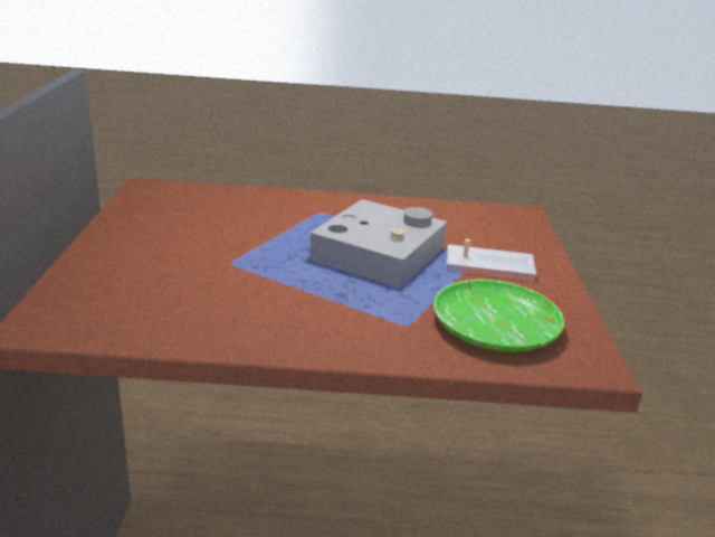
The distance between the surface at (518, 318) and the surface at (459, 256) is 0.164 m.
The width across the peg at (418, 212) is 0.043 m.
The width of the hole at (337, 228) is 0.030 m.
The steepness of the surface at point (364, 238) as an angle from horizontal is 0 degrees.
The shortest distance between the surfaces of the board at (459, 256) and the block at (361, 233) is 0.010 m.
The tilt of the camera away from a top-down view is 63 degrees.
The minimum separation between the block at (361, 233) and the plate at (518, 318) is 0.061 m.
